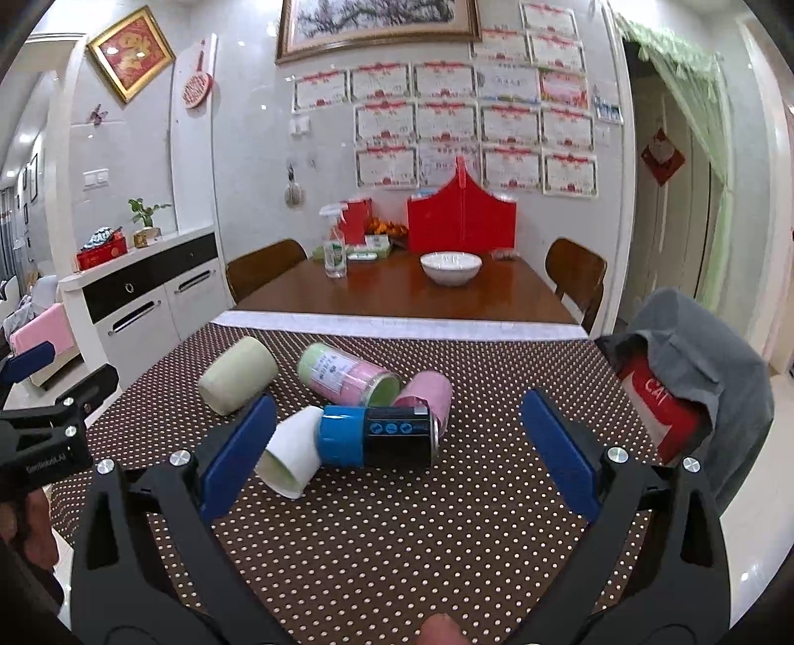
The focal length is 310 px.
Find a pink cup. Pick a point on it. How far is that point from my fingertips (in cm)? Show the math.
Where the fingertips would meet: pixel (400, 391), depth ~ 12.9 cm
Pink cup: pixel (427, 397), depth ~ 32.0 cm
Forward = object depth - fingertip depth = 32.0 - 12.9 = 19.1 cm
Right of the fingertips ~ 3.0 cm
Down from the fingertips ~ 6.2 cm
Distance = sqrt(forward**2 + right**2 + down**2) = sqrt(19.1**2 + 3.0**2 + 6.2**2) = 20.3 cm
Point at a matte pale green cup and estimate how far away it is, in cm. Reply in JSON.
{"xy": [238, 375], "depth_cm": 36.4}
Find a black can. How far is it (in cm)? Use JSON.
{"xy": [382, 437], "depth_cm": 26.9}
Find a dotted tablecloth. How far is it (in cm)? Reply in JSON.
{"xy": [397, 536], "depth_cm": 22.0}
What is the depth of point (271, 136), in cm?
125.5
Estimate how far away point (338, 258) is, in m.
0.905
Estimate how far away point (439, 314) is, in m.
0.651
